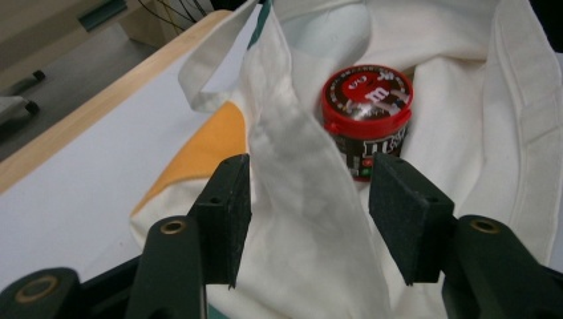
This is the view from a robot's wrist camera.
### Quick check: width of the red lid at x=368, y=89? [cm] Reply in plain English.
I'd estimate 6 centimetres.

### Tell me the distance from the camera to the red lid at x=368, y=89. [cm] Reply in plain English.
Estimated at 21 centimetres.

